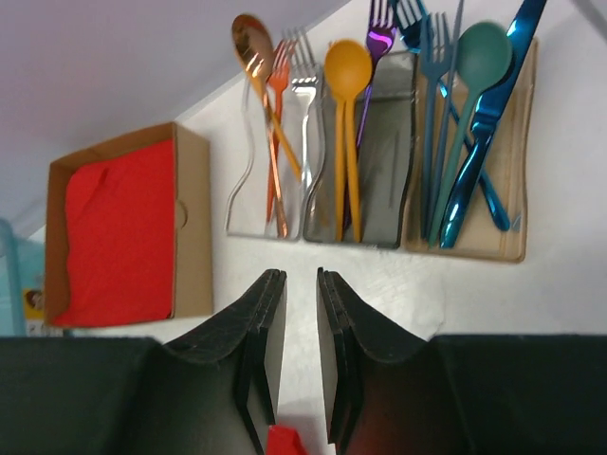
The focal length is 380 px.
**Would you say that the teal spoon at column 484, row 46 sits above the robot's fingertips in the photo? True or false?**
True.

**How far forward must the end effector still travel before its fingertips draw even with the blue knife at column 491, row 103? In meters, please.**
Something like 0.160m.

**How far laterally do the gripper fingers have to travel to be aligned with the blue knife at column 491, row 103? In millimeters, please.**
Around 141mm to the right.

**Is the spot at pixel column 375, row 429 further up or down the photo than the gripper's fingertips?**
In the photo, the spot at pixel column 375, row 429 appears further down.

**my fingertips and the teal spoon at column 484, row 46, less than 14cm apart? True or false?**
False

